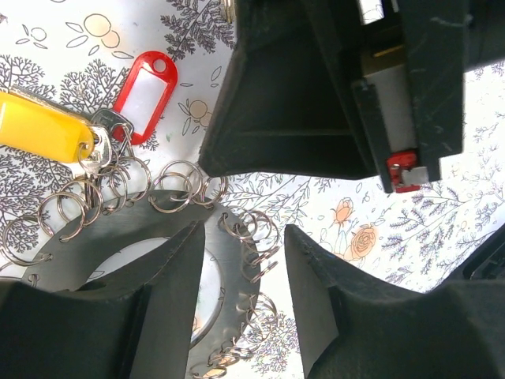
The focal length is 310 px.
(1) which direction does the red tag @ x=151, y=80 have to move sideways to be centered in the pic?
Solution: right
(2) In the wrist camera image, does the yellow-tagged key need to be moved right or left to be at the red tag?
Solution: right
